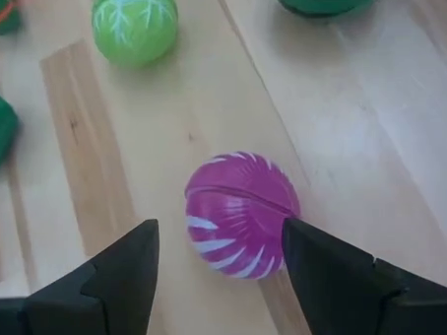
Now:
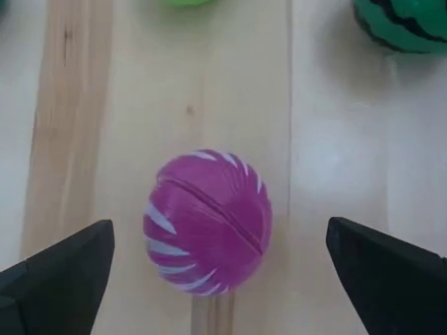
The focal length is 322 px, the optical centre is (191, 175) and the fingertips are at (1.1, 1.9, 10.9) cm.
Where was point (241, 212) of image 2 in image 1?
[265, 190]
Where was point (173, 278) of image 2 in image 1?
[230, 269]
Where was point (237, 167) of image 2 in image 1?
[246, 159]
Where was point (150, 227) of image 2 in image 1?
[195, 233]
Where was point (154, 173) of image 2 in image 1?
[182, 193]
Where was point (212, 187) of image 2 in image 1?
[232, 180]
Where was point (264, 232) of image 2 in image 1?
[291, 200]
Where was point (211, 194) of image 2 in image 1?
[234, 186]
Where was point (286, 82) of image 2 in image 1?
[257, 81]
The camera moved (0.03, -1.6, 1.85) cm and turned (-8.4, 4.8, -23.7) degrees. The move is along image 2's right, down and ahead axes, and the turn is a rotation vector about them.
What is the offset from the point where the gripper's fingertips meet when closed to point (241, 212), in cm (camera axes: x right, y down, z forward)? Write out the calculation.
Same point in image 1: (265, 190)
Lens distortion: small
Corrected for the turn = (265, 190) rotated by (8.4, -4.8, 23.7) degrees = (235, 167)
Disparity in y = 167 - 212 = -45 px
Pixels from centre = 167 - 175 = -8 px
Depth = (focal length × move down - pixels from centre × move ahead) / disparity = (322 × (-1.6) - (-8) × 1.85) / (-45) = (-515.2 - (-14.8)) / (-45) = -500.4 / (-45) = 11.1 cm
Right of the camera = (x - centre x) × depth / focal length = (241 - 191) × 11.1 / 322 = 1.7 cm
Down from the camera = (y - centre y) × depth / focal length = (212 - 175) × 11.1 / 322 = 1.3 cm
From the fingertips = (right, down, depth) - fingertips = (1.7, 1.3, 11.1) - (1.1, 1.9, 10.9) = (0.6, -0.6, 0.2) cm
Would closing now pinch that exact spot? yes
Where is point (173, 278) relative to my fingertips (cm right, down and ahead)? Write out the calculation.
Same point in image 1: (230, 269)
Lens distortion: small
Corrected for the turn = (230, 269) rotated by (8.4, -4.8, 23.7) degrees = (173, 223)
Disparity in y = 223 - 278 = -55 px
Pixels from centre = 223 - 175 = 48 px
Depth = (focal length × move down - pixels from centre × move ahead) / disparity = (322 × (-1.6) - 48 × 1.85) / (-55) = (-515.2 - 88.8) / (-55) = -604 / (-55) = 11.0 cm
Right of the camera = (x - centre x) × depth / focal length = (173 - 191) × 11.0 / 322 = -0.6 cm
Down from the camera = (y - centre y) × depth / focal length = (278 - 175) × 11.0 / 322 = 3.5 cm
From the fingertips = (right, down, depth) - fingertips = (-0.6, 3.5, 11.0) - (1.1, 1.9, 10.9) = (-1.7, 1.6, 0.1) cm
Would closing now pinch that exact spot? maybe
